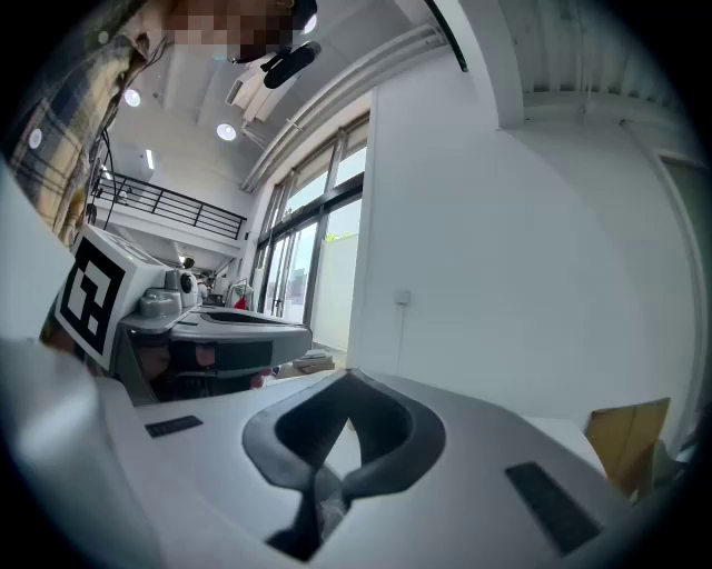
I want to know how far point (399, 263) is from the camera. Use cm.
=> 105.9 cm
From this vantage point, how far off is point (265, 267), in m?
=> 3.112 m
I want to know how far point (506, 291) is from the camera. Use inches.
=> 25.6 in
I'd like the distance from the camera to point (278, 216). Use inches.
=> 133.6 in
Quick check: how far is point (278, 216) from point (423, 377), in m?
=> 3.863 m
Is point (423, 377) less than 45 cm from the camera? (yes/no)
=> No
